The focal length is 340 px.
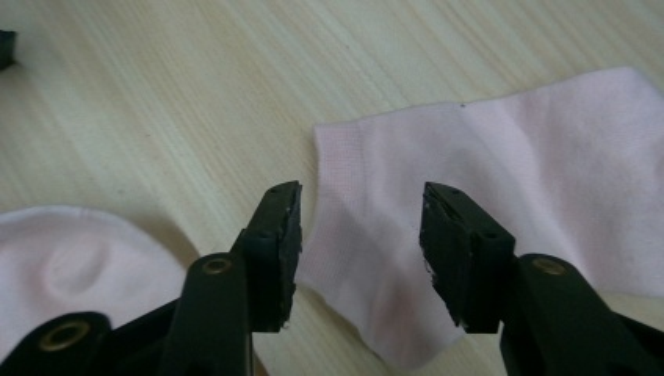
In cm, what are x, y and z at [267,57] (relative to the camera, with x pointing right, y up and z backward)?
(-2.7, 5.5, -14.3)

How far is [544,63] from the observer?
14.5 centimetres

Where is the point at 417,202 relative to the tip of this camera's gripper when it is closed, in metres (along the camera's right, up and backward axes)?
(0.025, 0.000, -0.024)

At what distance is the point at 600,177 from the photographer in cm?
13.9

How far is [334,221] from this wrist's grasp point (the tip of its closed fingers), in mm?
25

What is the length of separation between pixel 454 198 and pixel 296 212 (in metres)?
0.04

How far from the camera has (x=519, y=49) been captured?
145 mm

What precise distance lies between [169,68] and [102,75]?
0.093ft

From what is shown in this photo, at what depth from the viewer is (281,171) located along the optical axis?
0.14m

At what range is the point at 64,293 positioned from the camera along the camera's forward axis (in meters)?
0.13

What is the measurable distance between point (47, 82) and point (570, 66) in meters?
0.22

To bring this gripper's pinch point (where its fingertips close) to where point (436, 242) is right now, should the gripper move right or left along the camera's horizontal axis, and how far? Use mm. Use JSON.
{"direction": "right", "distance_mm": 18}

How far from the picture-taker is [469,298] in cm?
7.2

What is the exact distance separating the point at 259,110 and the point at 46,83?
89 mm

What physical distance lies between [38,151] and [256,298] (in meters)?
0.13

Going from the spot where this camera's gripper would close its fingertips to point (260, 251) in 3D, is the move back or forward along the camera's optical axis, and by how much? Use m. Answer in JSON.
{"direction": "back", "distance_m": 0.041}

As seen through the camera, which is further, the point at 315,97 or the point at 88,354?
the point at 315,97

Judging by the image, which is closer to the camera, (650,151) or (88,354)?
(88,354)

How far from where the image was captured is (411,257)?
0.13 meters

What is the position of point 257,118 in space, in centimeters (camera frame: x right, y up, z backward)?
(-3.0, 2.8, -14.0)

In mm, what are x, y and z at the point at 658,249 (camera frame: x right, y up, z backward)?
(132, -25, -136)

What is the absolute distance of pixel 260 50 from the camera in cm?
14.4

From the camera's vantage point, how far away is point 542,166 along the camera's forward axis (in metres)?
0.14

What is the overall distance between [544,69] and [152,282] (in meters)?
0.18
